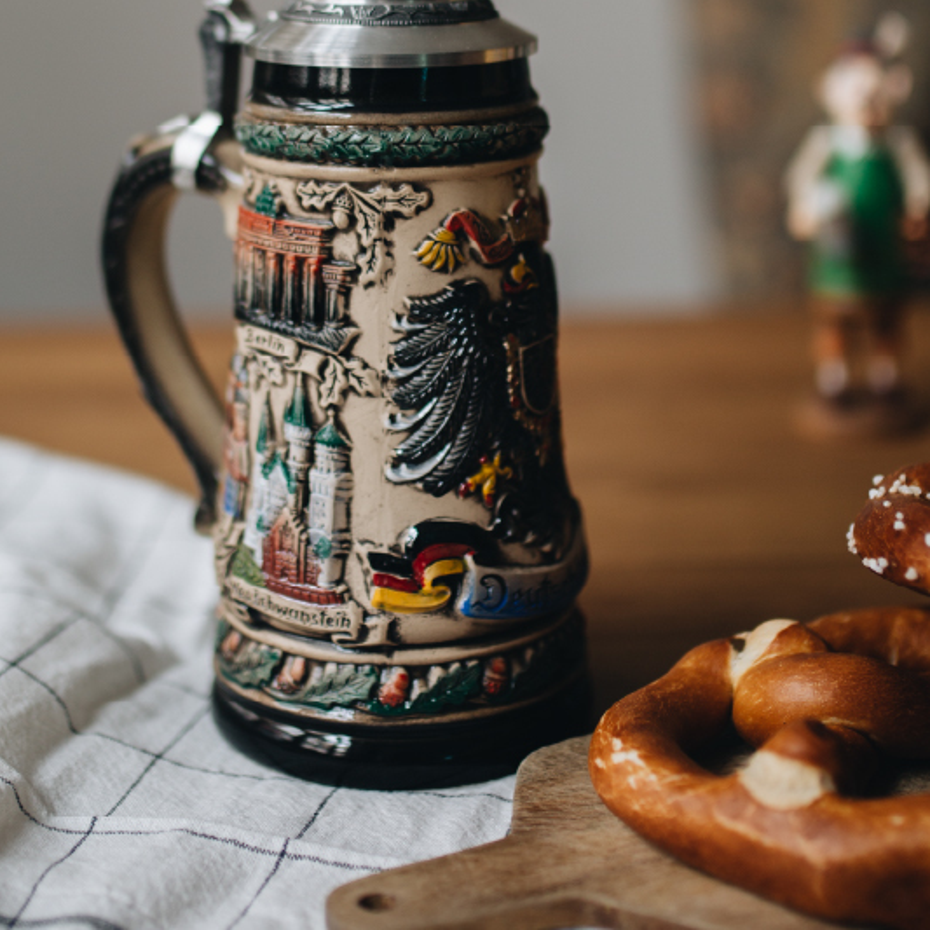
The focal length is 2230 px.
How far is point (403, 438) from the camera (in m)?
0.53
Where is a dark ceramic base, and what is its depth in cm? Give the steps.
Location: (398, 744)
Edge pixels: (238, 747), (587, 730)
Size in the image = √((587 - 238)² + (747 - 730)²) = 349 px
Real size ≈ 8.5 cm
Distance = focal length · real size / size in the image = 2230 · 8.5 / 349 = 54.3 cm
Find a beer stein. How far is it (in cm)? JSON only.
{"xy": [369, 355], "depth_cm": 53.1}
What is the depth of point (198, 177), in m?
0.58
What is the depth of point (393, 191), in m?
0.53
